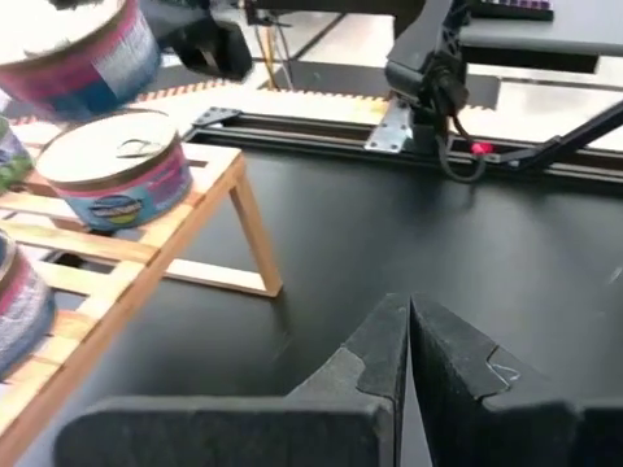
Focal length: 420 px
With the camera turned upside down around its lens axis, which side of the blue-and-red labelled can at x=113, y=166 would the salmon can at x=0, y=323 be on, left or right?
right
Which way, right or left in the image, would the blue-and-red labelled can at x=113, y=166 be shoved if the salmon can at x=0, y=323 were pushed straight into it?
right
